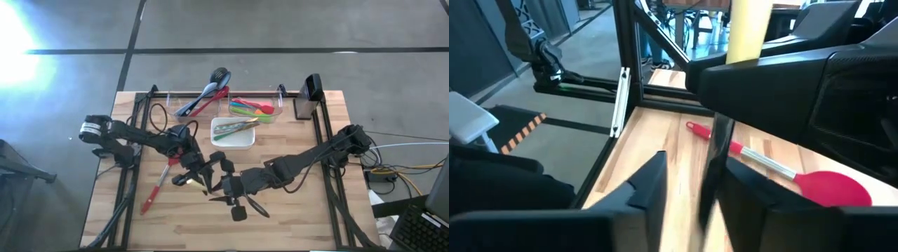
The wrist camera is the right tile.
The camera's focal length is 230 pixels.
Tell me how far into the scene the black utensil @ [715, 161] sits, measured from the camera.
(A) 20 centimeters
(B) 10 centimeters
B
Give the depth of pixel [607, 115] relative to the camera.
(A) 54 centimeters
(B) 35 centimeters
A
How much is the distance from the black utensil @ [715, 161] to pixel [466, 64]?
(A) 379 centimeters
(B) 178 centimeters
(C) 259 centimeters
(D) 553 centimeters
C
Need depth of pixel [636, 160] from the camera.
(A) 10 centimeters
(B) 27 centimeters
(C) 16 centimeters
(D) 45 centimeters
D
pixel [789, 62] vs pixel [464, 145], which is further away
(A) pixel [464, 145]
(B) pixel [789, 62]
A
